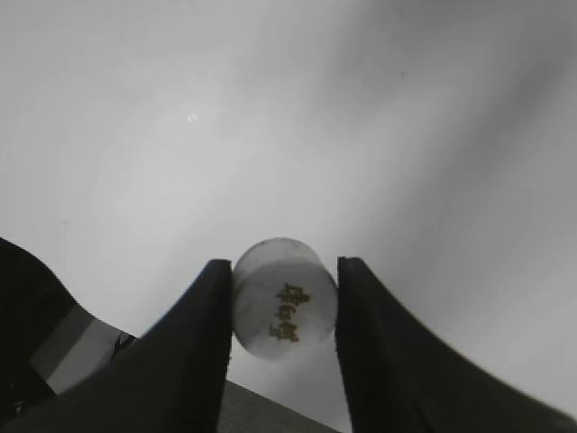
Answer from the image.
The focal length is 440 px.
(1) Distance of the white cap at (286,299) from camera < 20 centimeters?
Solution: yep
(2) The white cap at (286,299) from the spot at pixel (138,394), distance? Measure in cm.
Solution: 5.3
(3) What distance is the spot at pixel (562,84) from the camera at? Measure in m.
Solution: 0.193
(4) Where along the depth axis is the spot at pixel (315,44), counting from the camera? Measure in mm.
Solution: 196
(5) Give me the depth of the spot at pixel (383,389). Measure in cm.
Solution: 7.3
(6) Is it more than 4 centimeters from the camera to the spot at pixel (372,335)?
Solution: yep
